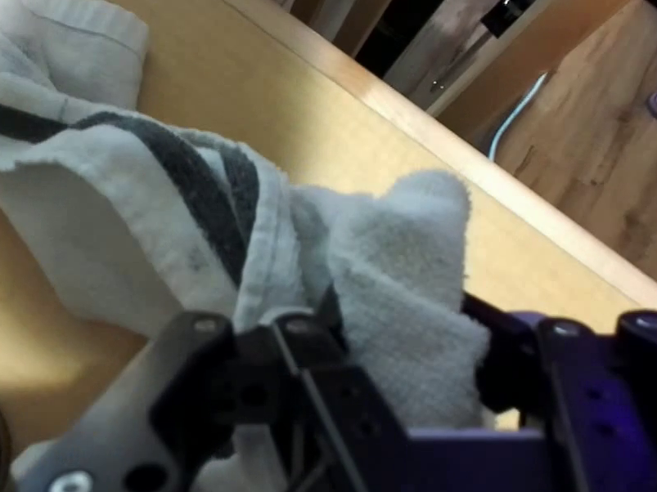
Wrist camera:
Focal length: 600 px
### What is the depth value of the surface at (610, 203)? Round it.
1.28 meters

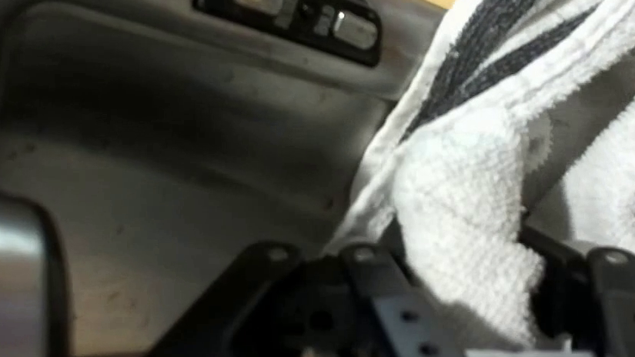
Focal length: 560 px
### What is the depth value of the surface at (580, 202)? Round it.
0.17 meters

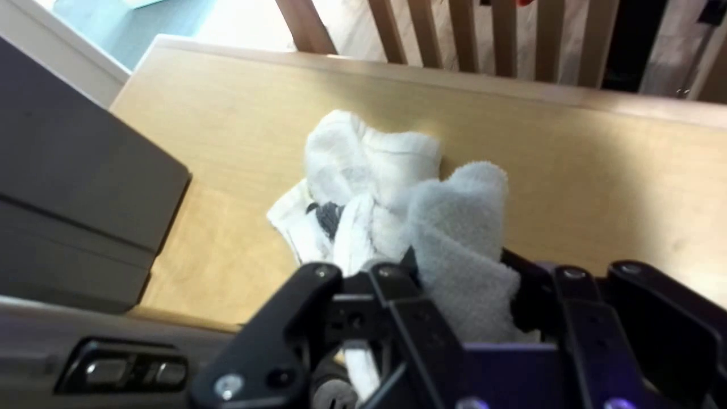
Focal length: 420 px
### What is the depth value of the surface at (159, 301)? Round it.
0.37 meters

